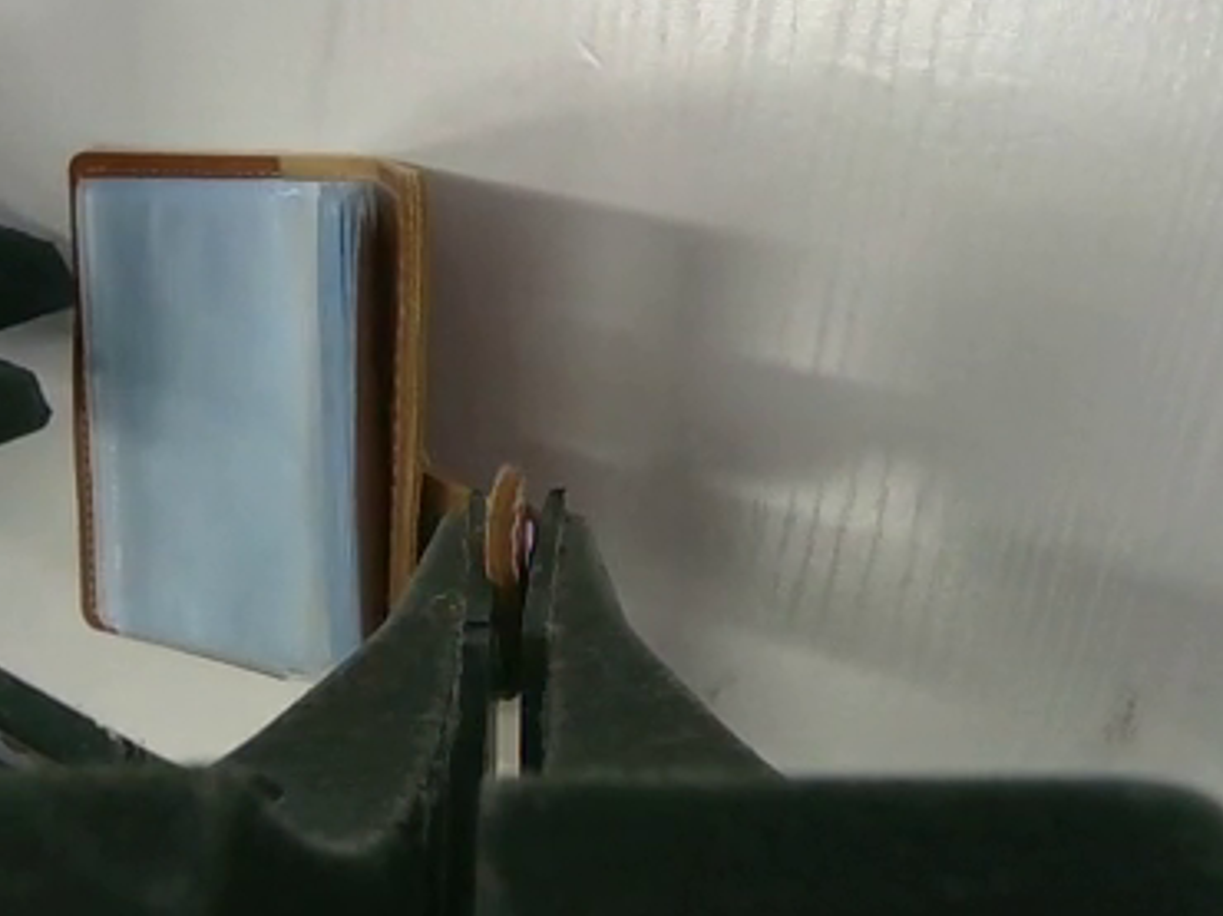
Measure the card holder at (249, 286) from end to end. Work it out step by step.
True size ≈ 9.6 cm
Endpoints: (247, 157), (247, 663)
Size in the image = 663 − 157 = 506 px
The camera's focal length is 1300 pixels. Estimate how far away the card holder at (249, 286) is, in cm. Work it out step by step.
Depth = focal length × true size ÷ size in the image = 1300 × 9.6 ÷ 506 = 24.7 cm
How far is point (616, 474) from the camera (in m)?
0.215
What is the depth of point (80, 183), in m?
0.260
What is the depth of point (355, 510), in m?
0.232
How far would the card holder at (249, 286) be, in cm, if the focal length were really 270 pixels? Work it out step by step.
Depth = focal length × true size ÷ size in the image = 270 × 9.6 ÷ 506 = 5.1 cm
